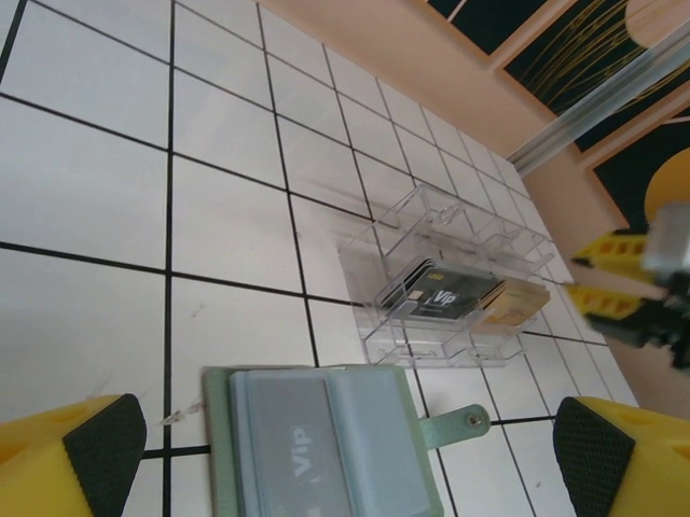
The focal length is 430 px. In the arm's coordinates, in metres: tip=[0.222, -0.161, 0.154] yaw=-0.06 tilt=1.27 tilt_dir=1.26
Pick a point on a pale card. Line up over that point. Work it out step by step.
Pale card: at (286, 447)
Where the gripper would land: (130, 516)
Offset right in the picture: about 0.067 m
Offset up in the picture: about 0.039 m
Picture right, in the arm's axes = (cos(yaw), sin(yaw)) = (cos(-0.06), sin(-0.06)) = (0.998, -0.060)
Picture up, in the arm's axes = (-sin(yaw), cos(yaw)) = (0.060, 0.998)
Move = offset right * picture right + offset up * picture up = 0.067 * (0.998, -0.060) + 0.039 * (0.060, 0.998) = (0.069, 0.035) m
New position = tip + move = (0.222, -0.161) + (0.069, 0.035) = (0.291, -0.126) m
Length of the move = sqrt(0.069^2 + 0.035^2) = 0.077 m
Lined up to begin with (within 0.02 m)? 0.077 >= 0.02, so no
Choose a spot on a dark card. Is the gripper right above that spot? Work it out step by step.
Dark card: at (437, 296)
Where the gripper would land: (130, 516)
Offset right in the picture: about 0.161 m
Offset up in the picture: about 0.158 m
Picture right, in the arm's axes = (cos(yaw), sin(yaw)) = (cos(-0.06), sin(-0.06)) = (0.998, -0.060)
Picture up, in the arm's axes = (-sin(yaw), cos(yaw)) = (0.060, 0.998)
Move = offset right * picture right + offset up * picture up = 0.161 * (0.998, -0.060) + 0.158 * (0.060, 0.998) = (0.170, 0.148) m
New position = tip + move = (0.222, -0.161) + (0.170, 0.148) = (0.392, -0.013) m
Length of the move = sqrt(0.170^2 + 0.148^2) = 0.225 m
Lined up (within 0.02 m)? 0.225 >= 0.02, so no
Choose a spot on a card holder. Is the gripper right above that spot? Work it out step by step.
Card holder: at (323, 442)
Where the gripper would land: (130, 516)
Offset right in the picture: about 0.092 m
Offset up in the picture: about 0.048 m
Picture right, in the arm's axes = (cos(yaw), sin(yaw)) = (cos(-0.06), sin(-0.06)) = (0.998, -0.060)
Picture up, in the arm's axes = (-sin(yaw), cos(yaw)) = (0.060, 0.998)
Move = offset right * picture right + offset up * picture up = 0.092 * (0.998, -0.060) + 0.048 * (0.060, 0.998) = (0.095, 0.042) m
New position = tip + move = (0.222, -0.161) + (0.095, 0.042) = (0.317, -0.119) m
Length of the move = sqrt(0.095^2 + 0.042^2) = 0.104 m
Lined up (within 0.02 m)? 0.104 >= 0.02, so no
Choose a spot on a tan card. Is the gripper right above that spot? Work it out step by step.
Tan card: at (512, 305)
Where the gripper would land: (130, 516)
Offset right in the picture: about 0.256 m
Offset up in the picture: about 0.187 m
Picture right, in the arm's axes = (cos(yaw), sin(yaw)) = (cos(-0.06), sin(-0.06)) = (0.998, -0.060)
Picture up, in the arm's axes = (-sin(yaw), cos(yaw)) = (0.060, 0.998)
Move = offset right * picture right + offset up * picture up = 0.256 * (0.998, -0.060) + 0.187 * (0.060, 0.998) = (0.267, 0.171) m
New position = tip + move = (0.222, -0.161) + (0.267, 0.171) = (0.489, 0.010) m
Length of the move = sqrt(0.267^2 + 0.171^2) = 0.317 m
Lined up (within 0.02 m)? 0.317 >= 0.02, so no
